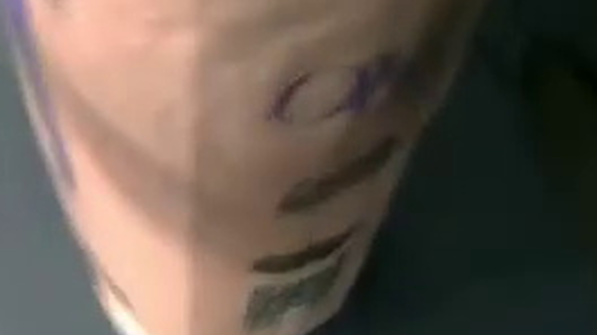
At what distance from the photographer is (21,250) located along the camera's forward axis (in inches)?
9.55

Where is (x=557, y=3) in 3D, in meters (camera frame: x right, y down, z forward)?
(0.085, -0.055, 0.257)

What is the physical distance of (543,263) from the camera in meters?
0.25

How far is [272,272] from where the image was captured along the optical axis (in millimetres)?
156

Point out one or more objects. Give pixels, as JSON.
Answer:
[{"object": "pack", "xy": [247, 10]}]

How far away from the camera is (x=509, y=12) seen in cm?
28.0

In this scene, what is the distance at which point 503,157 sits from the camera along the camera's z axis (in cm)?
26.8

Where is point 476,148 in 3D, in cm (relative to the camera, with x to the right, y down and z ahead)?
(6.0, -0.7, 27.0)

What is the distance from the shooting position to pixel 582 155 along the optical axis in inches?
4.46

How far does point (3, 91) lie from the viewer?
27.1cm

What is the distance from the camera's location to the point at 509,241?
10.01 inches
